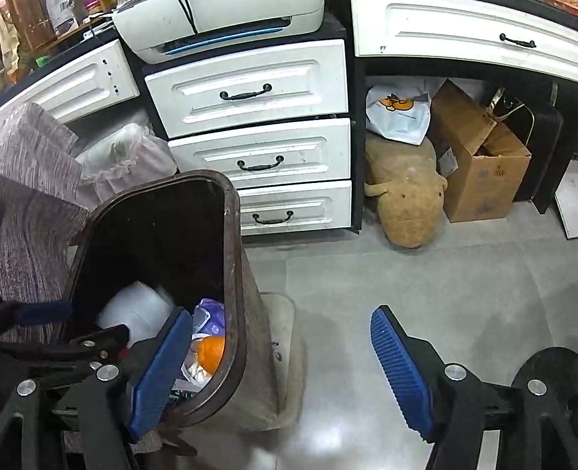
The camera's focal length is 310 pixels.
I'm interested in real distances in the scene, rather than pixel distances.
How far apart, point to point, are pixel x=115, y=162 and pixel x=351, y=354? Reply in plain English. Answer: Roughly 30.0 inches.
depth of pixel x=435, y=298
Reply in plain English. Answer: Pixel x=435, y=298 sits about 30.0 inches away.
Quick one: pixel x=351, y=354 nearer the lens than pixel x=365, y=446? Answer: No
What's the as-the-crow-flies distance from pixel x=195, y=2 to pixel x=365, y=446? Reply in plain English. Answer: Best guess: 37.4 inches.
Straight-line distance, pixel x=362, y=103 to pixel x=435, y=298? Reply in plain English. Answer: Roughly 21.2 inches.
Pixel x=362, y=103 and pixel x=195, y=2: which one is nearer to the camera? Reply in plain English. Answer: Closer: pixel x=195, y=2
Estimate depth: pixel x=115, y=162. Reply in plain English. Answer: About 26.6 inches.
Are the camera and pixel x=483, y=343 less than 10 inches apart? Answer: No
